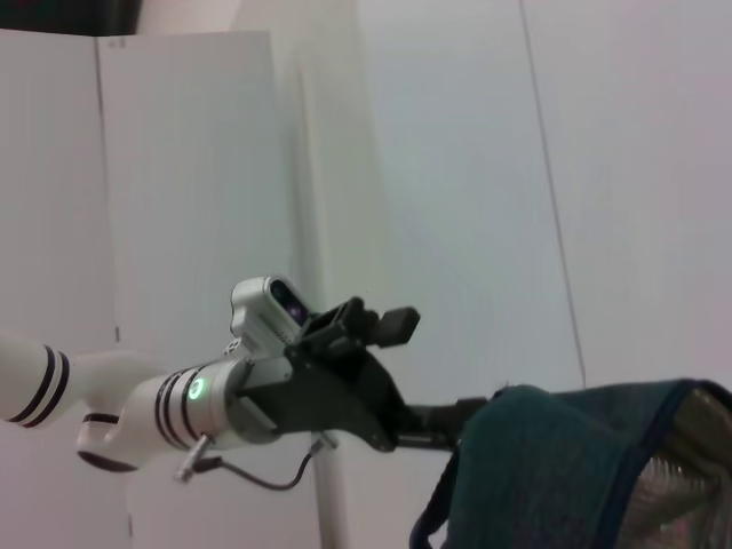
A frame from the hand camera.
Say the depth of the point at (307, 284). I need it in feet.
Answer:
About 4.5 feet.
Estimate the distance from the camera to the point at (6, 129). I need it in feet.
Answer:
The camera is 4.5 feet from the point at (6, 129).
Guess how far the point at (25, 119) is from the lens. I need it in feet.
Answer:
Around 4.5 feet.
What's the camera depth reading for the point at (215, 307) in feet?
Answer:
The depth is 4.6 feet.
